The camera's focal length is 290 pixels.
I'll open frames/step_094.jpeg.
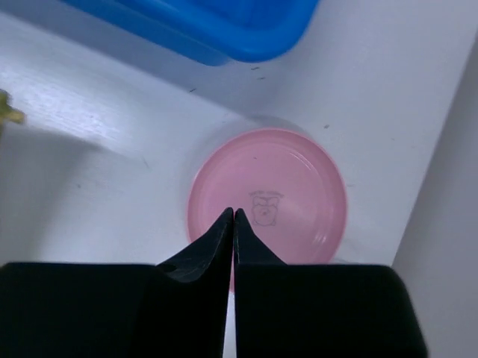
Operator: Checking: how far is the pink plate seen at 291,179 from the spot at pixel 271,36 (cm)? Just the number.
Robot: 19.7
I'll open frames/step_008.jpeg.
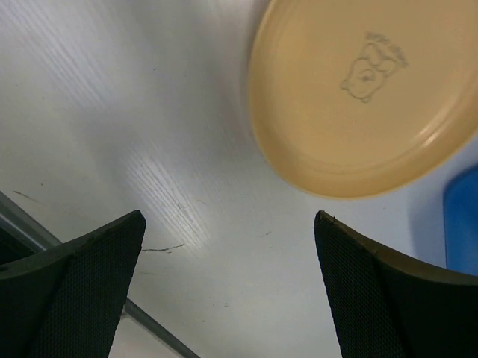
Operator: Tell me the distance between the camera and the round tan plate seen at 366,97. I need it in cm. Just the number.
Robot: 22.7
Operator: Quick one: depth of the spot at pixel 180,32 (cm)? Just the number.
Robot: 18.2
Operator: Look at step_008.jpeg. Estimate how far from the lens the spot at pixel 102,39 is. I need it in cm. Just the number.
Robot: 17.7
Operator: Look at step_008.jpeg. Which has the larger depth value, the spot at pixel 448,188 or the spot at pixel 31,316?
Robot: spot at pixel 448,188
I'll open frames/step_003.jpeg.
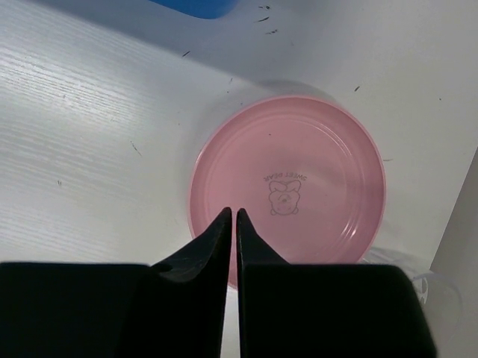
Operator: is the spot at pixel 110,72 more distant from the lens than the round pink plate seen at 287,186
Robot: nope
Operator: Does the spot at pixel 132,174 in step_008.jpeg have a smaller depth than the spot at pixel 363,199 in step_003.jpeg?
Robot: yep
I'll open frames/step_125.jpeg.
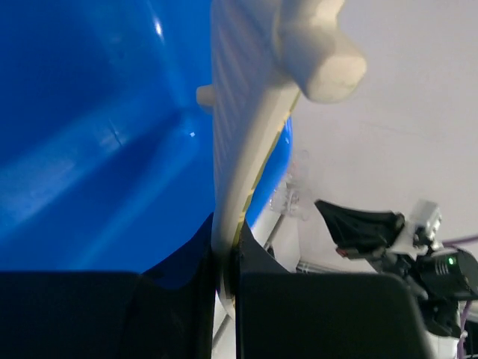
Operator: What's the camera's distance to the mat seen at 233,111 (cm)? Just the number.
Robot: 8.6
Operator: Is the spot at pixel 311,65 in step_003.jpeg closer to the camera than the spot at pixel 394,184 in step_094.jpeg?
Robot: yep
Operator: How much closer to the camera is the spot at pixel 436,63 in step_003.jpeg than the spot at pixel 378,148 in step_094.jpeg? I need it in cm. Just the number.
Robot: 8.2
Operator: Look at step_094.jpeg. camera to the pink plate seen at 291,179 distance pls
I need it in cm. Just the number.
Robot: 36.5
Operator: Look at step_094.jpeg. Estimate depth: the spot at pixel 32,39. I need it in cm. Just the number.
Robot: 28.5
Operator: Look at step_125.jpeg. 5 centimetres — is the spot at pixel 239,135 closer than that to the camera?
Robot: nope
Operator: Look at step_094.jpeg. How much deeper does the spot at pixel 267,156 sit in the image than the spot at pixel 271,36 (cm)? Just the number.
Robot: 15.6
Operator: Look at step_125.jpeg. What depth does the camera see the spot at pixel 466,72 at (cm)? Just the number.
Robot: 53.3
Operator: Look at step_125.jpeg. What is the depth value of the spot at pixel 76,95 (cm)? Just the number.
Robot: 28.0
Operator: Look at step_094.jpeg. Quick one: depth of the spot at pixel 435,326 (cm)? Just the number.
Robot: 36.2
